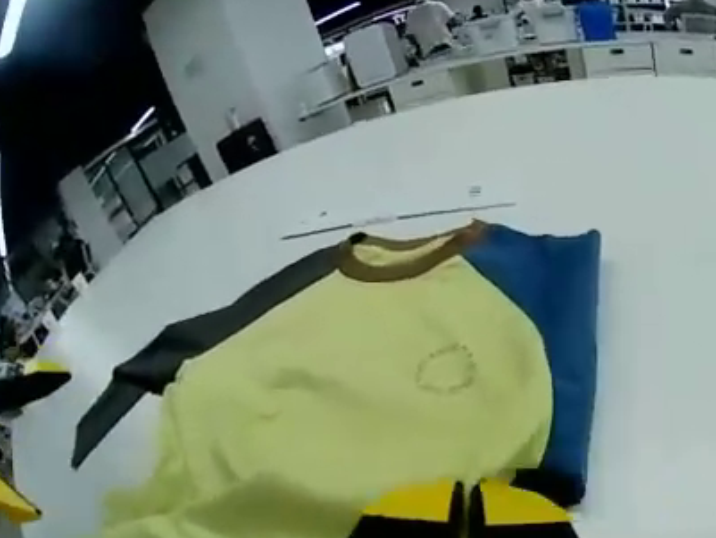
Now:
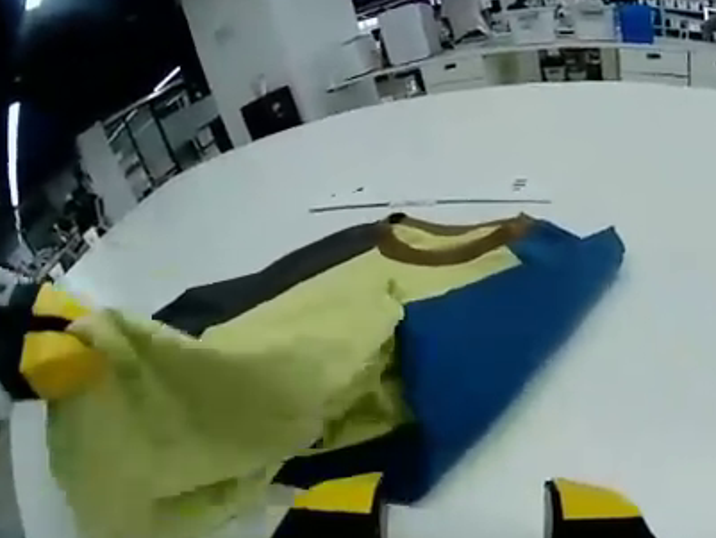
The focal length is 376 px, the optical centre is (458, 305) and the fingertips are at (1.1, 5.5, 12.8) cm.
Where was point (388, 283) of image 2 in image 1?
[350, 303]
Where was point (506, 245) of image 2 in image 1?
[459, 253]
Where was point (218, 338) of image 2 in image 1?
[194, 371]
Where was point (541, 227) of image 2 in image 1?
[494, 231]
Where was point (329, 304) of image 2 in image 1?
[295, 330]
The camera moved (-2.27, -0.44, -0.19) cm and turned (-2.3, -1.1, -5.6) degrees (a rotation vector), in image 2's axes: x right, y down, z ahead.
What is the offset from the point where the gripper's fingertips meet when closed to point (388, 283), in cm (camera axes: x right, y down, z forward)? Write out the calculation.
Same point in image 1: (350, 303)
Lens distortion: too large to triangulate
Depth by eye ≈ 26.9 cm
Right of the camera = (x − centre x) × depth / focal length = (388 − 458) × 26.9 / 376 = -5.0 cm
Down from the camera = (y − centre y) × depth / focal length = (283 − 305) × 26.9 / 376 = -1.6 cm
Offset = (right, down, depth) − fingertips = (-5.0, -1.6, 26.9) − (1.1, 5.5, 12.8) = (-6.1, -7.1, 14.1) cm
Is that point where the fingertips would close? no
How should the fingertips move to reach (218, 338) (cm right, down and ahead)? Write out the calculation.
Same point in image 1: (194, 371)
Lens distortion: too large to triangulate
Depth by eye ≈ 25.8 cm
Right of the camera ≈ -19.3 cm
Down from the camera ≈ 2.7 cm
Offset = (right, down, depth) − fingertips = (-19.3, 2.7, 25.8) − (1.1, 5.5, 12.8) = (-20.4, -2.8, 13.0) cm
Is that point where the fingertips would close? no
